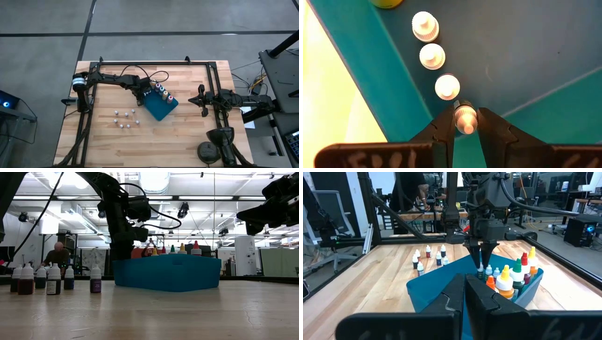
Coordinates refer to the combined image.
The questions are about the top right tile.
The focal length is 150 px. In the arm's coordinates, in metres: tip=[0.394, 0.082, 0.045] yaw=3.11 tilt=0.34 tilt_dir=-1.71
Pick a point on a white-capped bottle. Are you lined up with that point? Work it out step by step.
White-capped bottle: at (466, 118)
Going straight down, the gripper lands at: (467, 111)
Error right in the image ~ -0.003 m
Error up in the image ~ -0.002 m
Image right, in the arm's axes = (cos(yaw), sin(yaw)) = (cos(3.11), sin(3.11)) = (-1.000, 0.032)
Image up, in the arm's axes = (-sin(yaw), cos(yaw)) = (-0.032, -1.000)
Move = error right * image right + error up * image up = -0.003 * (-1.000, 0.032) + (-0.002) * (-0.032, -1.000) = (0.003, 0.002) m
Goal = tip + move = (0.394, 0.082) + (0.003, 0.002) = (0.397, 0.084) m
Length of the move = sqrt(0.003**2 + 0.002**2) = 0.004 m
Lined up (within 0.02 m)? 0.004 < 0.02, so yes
